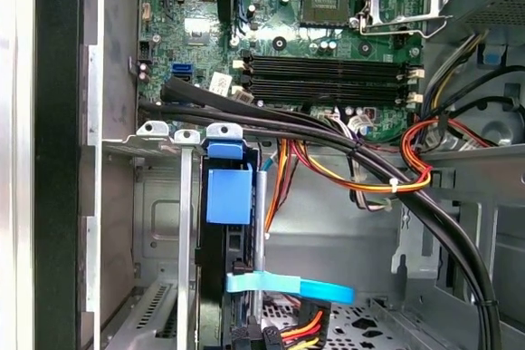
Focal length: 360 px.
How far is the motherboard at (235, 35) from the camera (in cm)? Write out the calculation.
Physical size: about 23.2 cm
Edges: (139, 18), (409, 68)
Size in the image = sqrt((409 - 139)^2 + (68 - 18)^2) = 275 px
Depth = focal length * physical size / size in the image = 360 * 23.2 / 275 = 30.4 cm
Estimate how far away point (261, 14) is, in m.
0.305
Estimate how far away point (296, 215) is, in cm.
33.4
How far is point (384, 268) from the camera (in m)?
0.339
